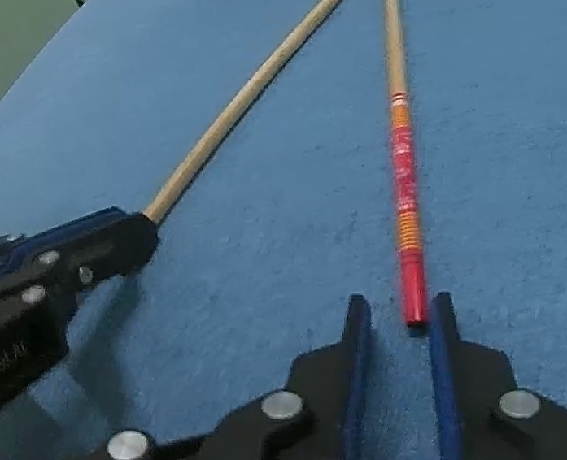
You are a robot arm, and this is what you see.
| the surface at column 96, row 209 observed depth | 0.217 metres |
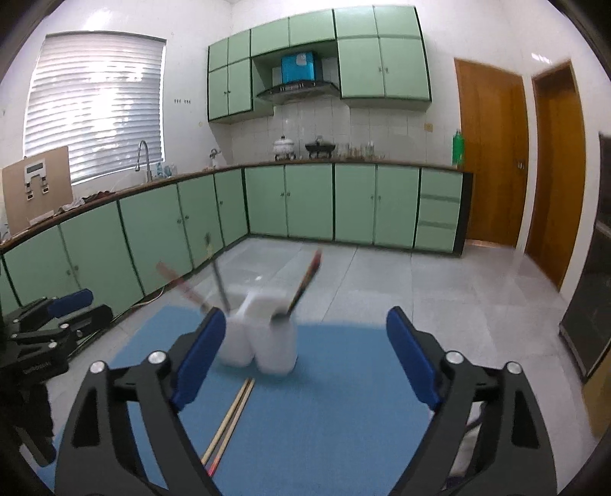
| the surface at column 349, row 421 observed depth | 0.261 metres |
